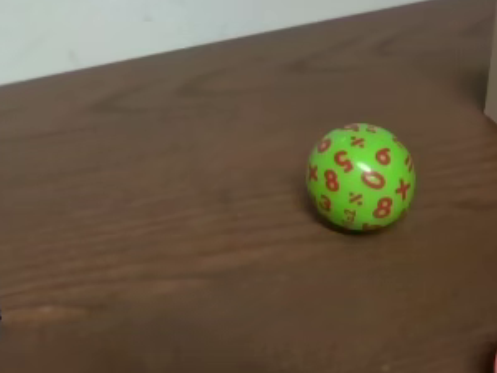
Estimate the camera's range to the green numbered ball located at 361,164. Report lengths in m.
0.31

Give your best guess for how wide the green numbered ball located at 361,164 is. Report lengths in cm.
6

